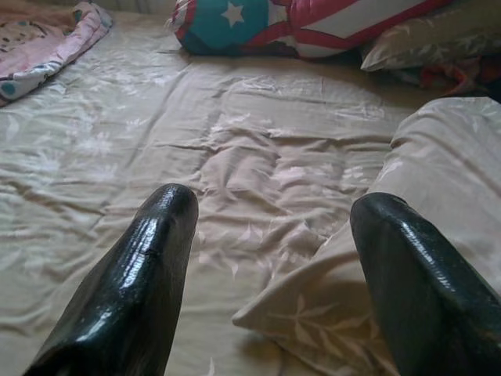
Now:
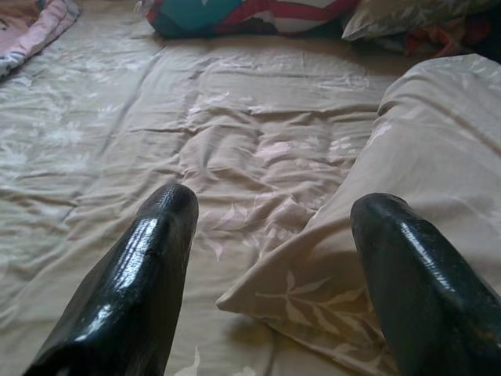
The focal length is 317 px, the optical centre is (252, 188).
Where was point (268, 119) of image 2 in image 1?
[286, 143]
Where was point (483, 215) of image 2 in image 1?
[482, 258]
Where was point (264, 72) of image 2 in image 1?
[284, 95]
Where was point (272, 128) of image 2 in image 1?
[289, 153]
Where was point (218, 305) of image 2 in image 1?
[233, 321]
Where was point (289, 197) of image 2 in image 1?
[302, 222]
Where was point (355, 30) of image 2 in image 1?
[374, 62]
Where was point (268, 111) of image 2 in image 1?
[286, 135]
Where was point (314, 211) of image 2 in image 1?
[325, 238]
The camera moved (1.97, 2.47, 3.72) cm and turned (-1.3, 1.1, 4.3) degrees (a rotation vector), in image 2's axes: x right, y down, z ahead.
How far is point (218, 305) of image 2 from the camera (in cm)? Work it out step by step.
In image 1: (233, 321)
Lens distortion: small
Corrected for the turn = (233, 321) rotated by (1.3, -1.1, -4.3) degrees = (237, 314)
Parallax in x = 237 - 218 = 19 px
Pixels from centre = 237 - 252 = -15 px
Depth = (focal length · move right - pixels from centre · move ahead) / parallax = (317 · 1.97 - (-15) · 3.72) / 19 = (624.49 - (-55.8)) / 19 = 680.29 / 19 = 35.8 cm
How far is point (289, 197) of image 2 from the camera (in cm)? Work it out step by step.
In image 1: (302, 222)
Lens distortion: small
Corrected for the turn = (302, 222) rotated by (1.3, -1.1, -4.3) degrees = (298, 211)
Parallax in y = 211 - 197 = 14 px
Pixels from centre = 211 - 188 = 23 px
Depth = (focal length · move down - pixels from centre · move ahead) / parallax = (317 · 2.47 - 23 · 3.72) / 14 = (782.99 - 85.56) / 14 = 697.43 / 14 = 49.8 cm
